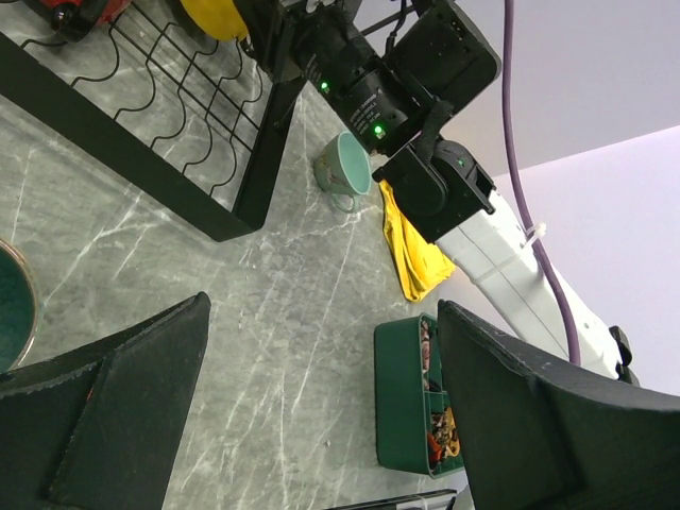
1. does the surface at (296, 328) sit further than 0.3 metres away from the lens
yep
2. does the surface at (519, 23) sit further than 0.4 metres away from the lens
yep
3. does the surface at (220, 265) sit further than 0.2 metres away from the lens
yep
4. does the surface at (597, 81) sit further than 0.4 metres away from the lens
yep
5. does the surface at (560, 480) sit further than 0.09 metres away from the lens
nope
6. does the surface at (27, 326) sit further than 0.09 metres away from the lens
yep
